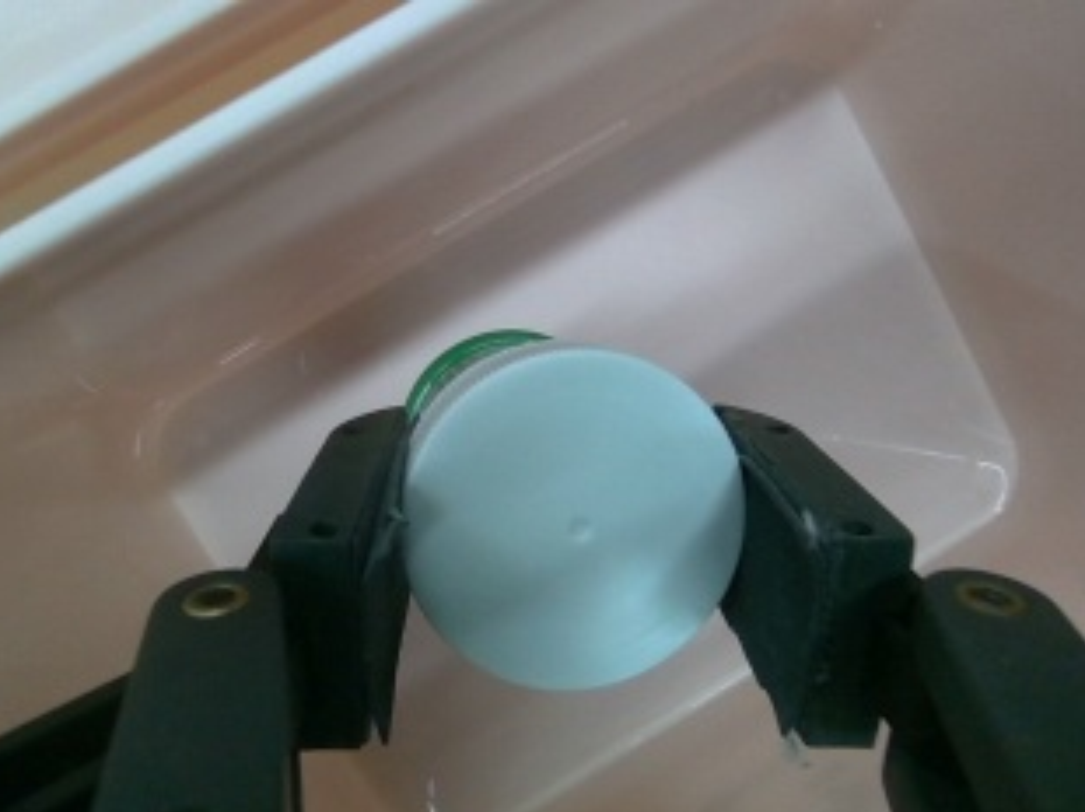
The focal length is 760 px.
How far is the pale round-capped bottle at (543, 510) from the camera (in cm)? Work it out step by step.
True size ≈ 4.1 cm
Endpoints: (402, 498), (744, 529)
Apparent size = sqrt((744 - 402)^2 + (529 - 498)^2) = 343 px
Depth = focal length * true size / apparent size = 760 * 4.1 / 343 = 9.1 cm
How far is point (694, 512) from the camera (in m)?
0.089
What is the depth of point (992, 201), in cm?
18.3
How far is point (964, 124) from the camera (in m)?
0.180
